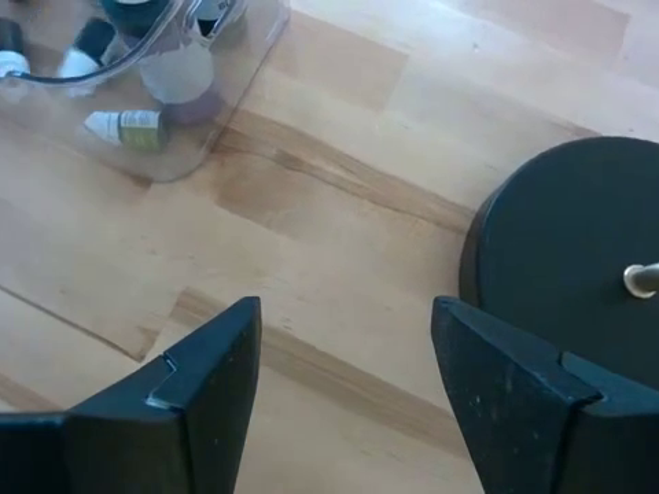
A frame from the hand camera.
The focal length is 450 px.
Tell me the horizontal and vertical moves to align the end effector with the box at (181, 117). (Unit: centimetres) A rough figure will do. Left: 8 centimetres, up: 4 centimetres.
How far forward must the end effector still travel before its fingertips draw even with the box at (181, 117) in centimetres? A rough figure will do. Approximately 15 centimetres.
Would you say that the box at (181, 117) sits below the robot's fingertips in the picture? No.
